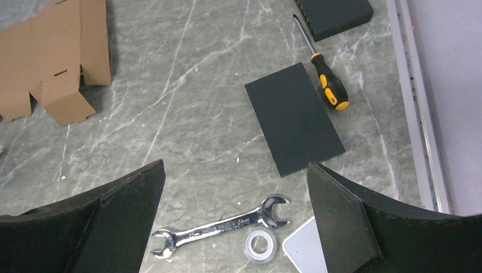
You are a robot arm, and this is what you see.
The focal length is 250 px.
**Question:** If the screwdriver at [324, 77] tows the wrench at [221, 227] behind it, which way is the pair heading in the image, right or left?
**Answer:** right

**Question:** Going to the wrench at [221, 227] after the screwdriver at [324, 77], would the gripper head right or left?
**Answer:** left

